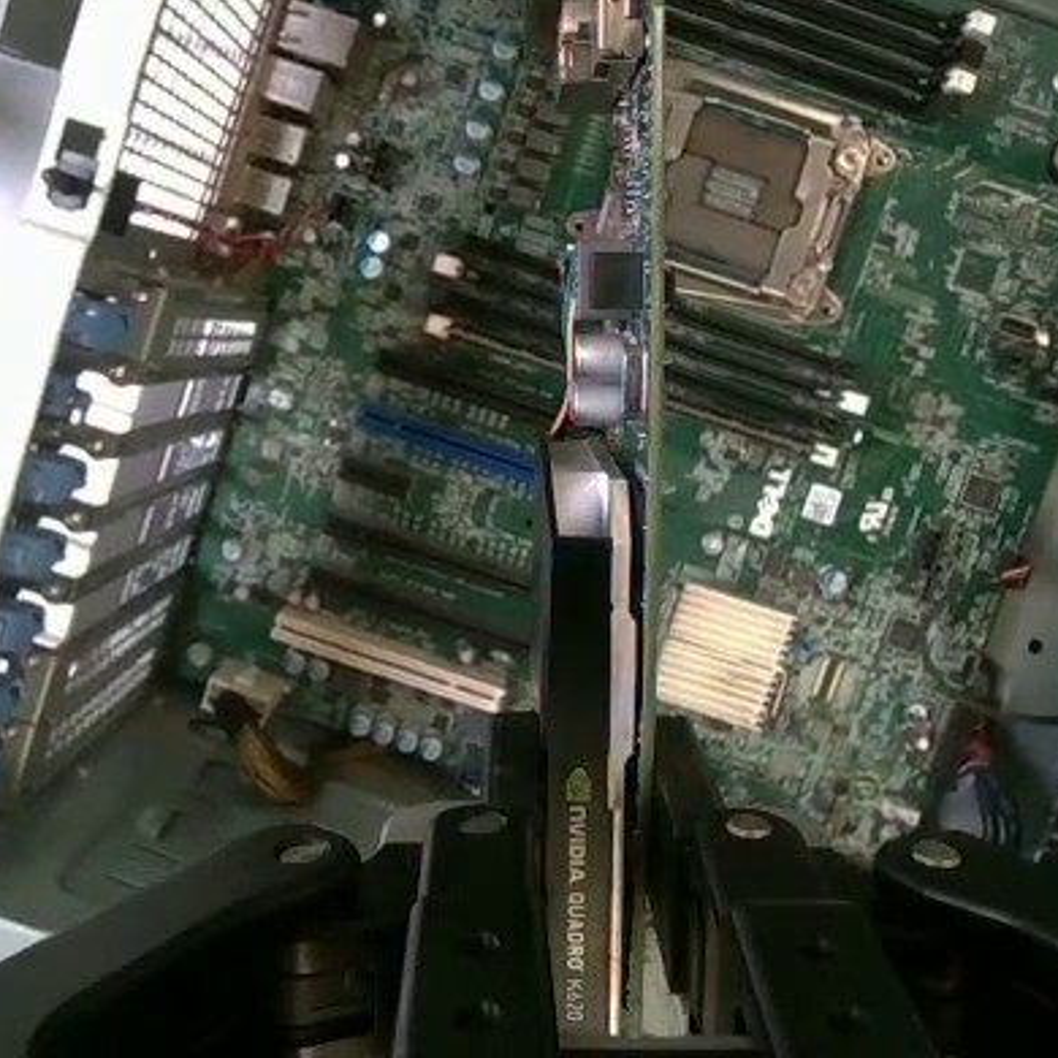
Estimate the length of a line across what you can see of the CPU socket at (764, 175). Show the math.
Physical size ≈ 7.4 cm
Endpoints: (730, 301), (786, 96)
Size in pixels = √((786 - 730)² + (301 - 96)²) = 213 px
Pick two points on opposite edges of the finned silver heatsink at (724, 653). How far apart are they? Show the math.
Physical size ≈ 4.4 cm
Endpoints: (705, 715), (743, 598)
Size in pixels = √((743 - 705)² + (715 - 598)²) = 123 px
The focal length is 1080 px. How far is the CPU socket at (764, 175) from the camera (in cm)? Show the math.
Depth = focal length × physical size / size in pixels = 1080 × 7.4 / 213 = 37.5 cm
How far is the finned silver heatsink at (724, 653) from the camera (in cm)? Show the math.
Depth = focal length × physical size / size in pixels = 1080 × 4.4 / 123 = 38.6 cm
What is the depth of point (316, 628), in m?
0.379
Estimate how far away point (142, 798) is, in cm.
32.0
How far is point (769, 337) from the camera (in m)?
0.377
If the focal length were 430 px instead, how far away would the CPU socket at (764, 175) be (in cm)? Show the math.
Depth = focal length × physical size / size in pixels = 430 × 7.4 / 213 = 14.9 cm
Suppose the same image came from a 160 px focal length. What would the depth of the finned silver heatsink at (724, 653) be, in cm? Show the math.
Depth = focal length × physical size / size in pixels = 160 × 4.4 / 123 = 5.7 cm
